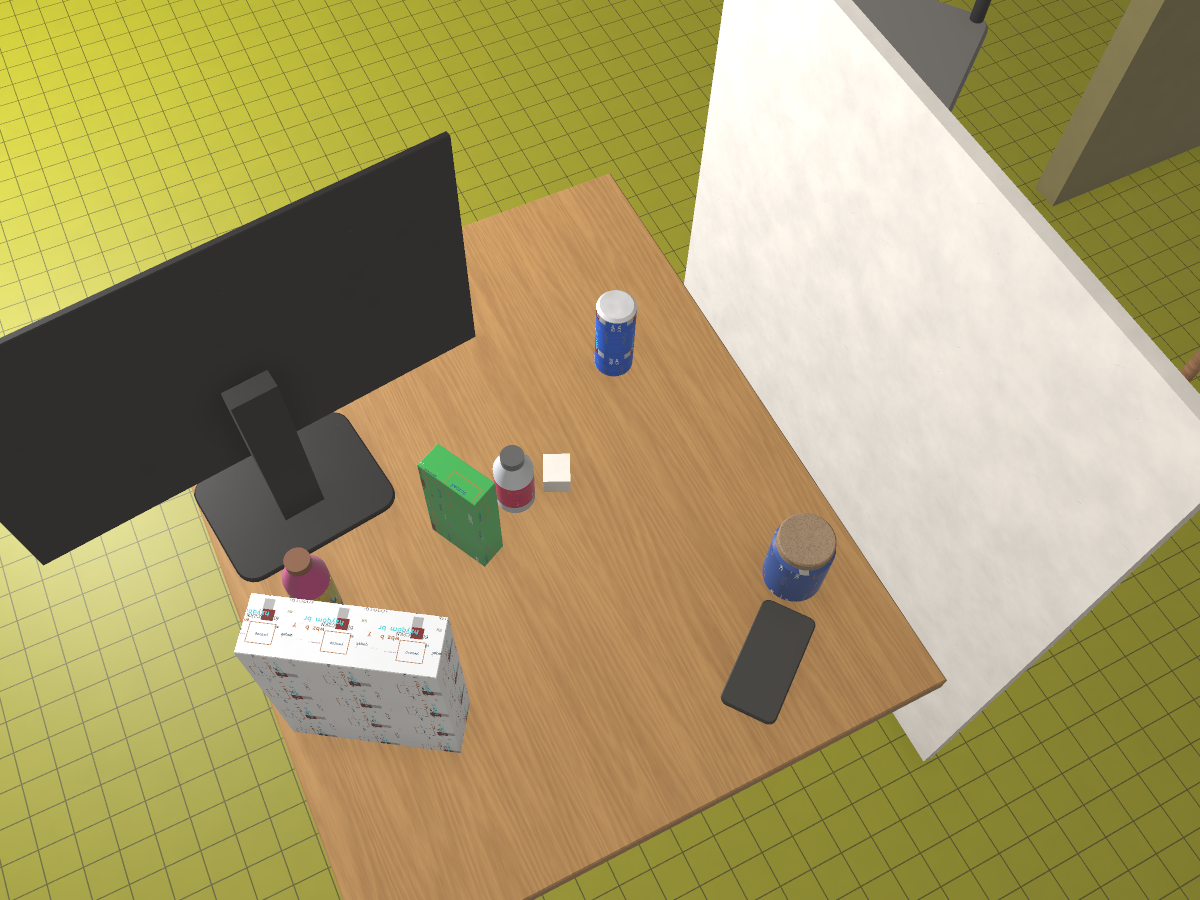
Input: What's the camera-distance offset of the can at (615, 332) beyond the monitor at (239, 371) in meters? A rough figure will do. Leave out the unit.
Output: 0.3
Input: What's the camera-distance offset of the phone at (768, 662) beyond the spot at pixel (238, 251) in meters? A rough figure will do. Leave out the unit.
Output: 0.3
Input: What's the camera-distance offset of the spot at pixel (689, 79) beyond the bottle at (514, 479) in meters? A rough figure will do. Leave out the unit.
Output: 1.4
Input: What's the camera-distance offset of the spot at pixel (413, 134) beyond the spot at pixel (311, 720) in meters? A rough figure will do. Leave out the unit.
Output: 1.4
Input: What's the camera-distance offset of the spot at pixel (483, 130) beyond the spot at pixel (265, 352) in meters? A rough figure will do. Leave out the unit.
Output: 1.5
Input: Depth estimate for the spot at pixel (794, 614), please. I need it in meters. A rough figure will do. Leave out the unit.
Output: 1.4
